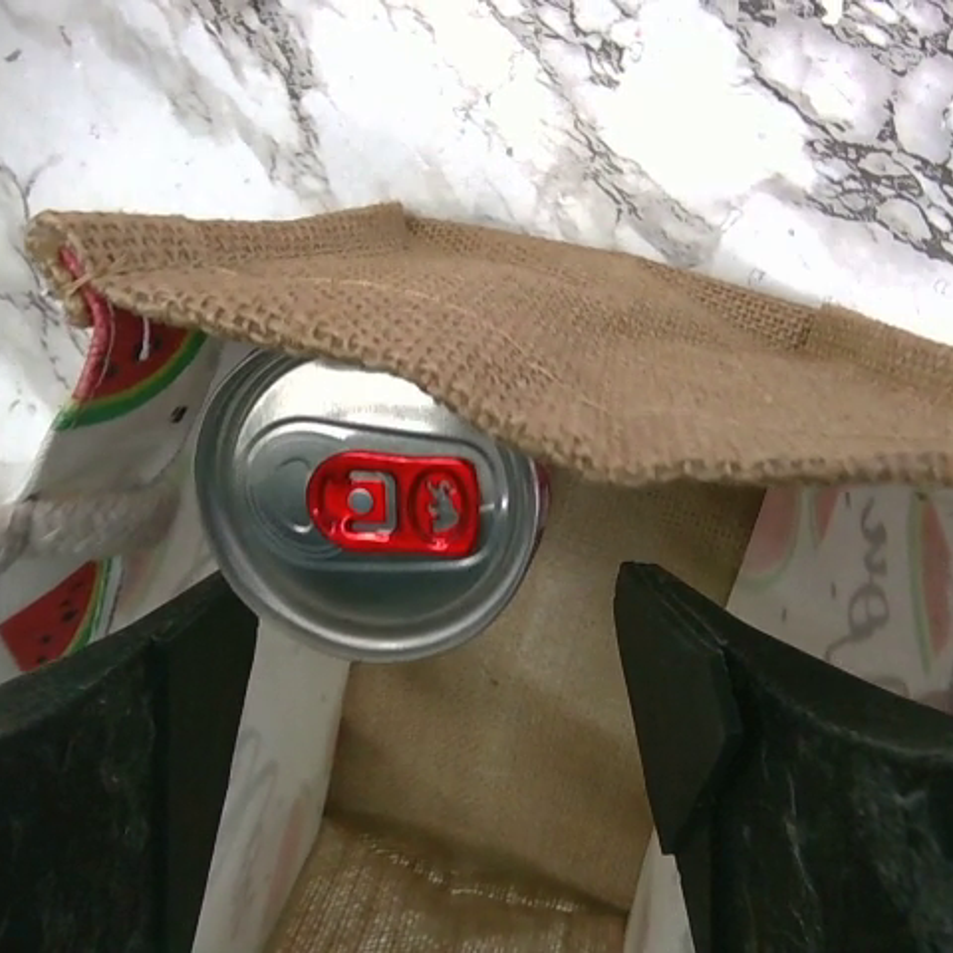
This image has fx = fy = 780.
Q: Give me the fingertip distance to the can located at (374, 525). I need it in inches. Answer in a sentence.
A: The distance separating the can located at (374, 525) from the fingertips is 1.6in.
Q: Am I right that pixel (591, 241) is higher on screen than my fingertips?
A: Yes.
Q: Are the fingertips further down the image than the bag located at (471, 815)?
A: No.
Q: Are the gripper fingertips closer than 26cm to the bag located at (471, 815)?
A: Yes
